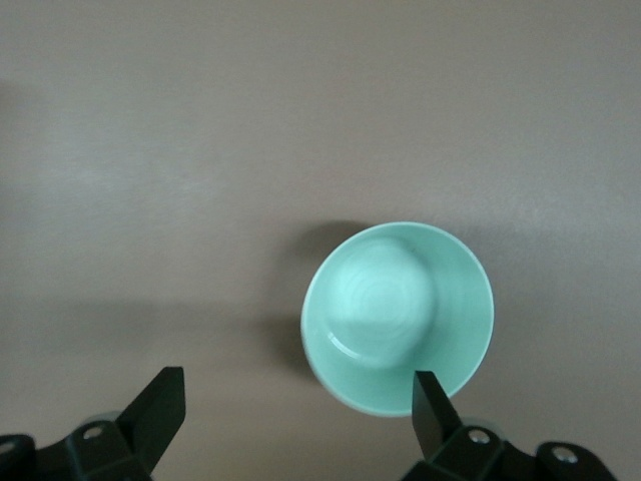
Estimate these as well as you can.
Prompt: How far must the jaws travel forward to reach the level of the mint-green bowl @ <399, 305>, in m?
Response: 0.114 meters

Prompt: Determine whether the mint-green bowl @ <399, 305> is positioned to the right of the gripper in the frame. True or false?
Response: true

